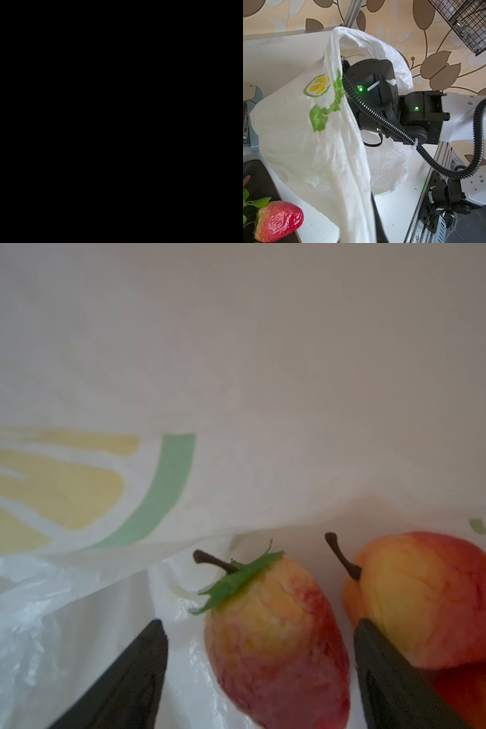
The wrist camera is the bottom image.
what correction lines the end effector up with the strawberry at [276, 645]? horizontal and vertical
Measure in mm.

7 millimeters to the right, 1 millimeter down

Camera-to-strawberry at [276, 645] range?
[A] 385 millimeters [B] 238 millimeters [C] 92 millimeters [D] 148 millimeters

C

